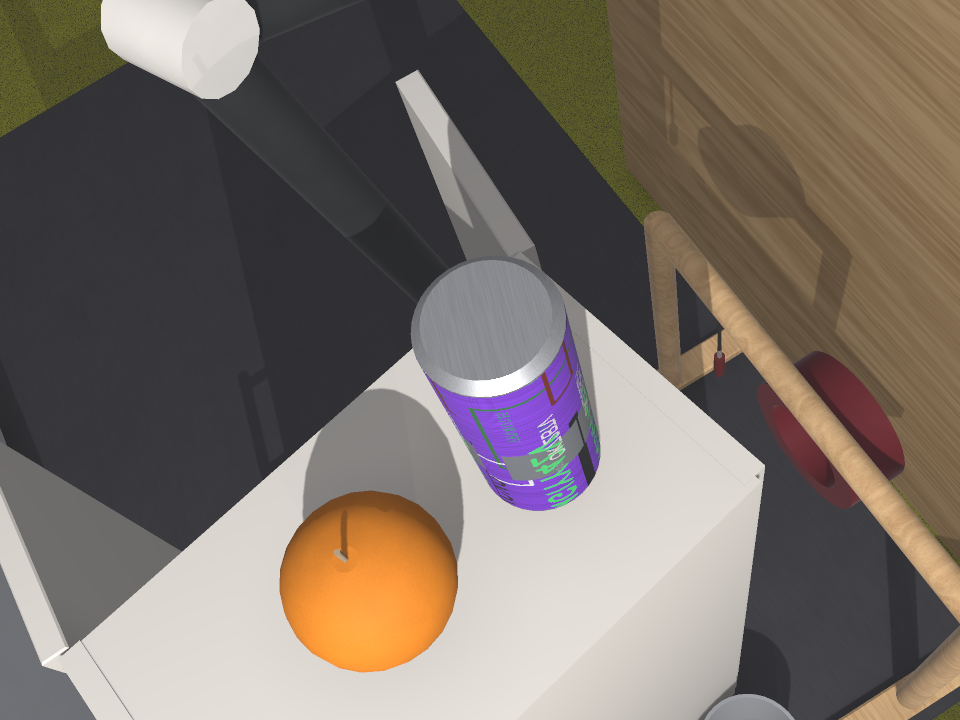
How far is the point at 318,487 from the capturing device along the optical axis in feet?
1.625

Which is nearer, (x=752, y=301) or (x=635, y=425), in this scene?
(x=635, y=425)

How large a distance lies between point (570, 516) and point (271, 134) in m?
0.313

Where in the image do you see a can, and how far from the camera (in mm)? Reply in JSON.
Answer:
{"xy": [509, 378], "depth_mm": 352}

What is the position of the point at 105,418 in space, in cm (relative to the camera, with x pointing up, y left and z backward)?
(-6.7, 43.2, -125.7)

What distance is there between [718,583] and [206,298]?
0.893m

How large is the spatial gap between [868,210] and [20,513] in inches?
48.70

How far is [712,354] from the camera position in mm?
1135

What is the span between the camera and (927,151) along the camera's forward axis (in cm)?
126.2

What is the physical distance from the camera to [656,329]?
40.24 inches

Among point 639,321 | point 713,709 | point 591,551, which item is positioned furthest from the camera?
point 639,321

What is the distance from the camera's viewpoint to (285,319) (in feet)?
4.157

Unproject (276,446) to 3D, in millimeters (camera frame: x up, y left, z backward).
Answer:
(-95, 224, -1200)

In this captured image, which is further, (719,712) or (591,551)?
(719,712)

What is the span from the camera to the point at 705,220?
6.890 feet

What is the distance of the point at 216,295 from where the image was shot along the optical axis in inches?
51.18

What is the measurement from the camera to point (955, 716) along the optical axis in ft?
5.908

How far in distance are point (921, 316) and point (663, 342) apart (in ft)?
2.116
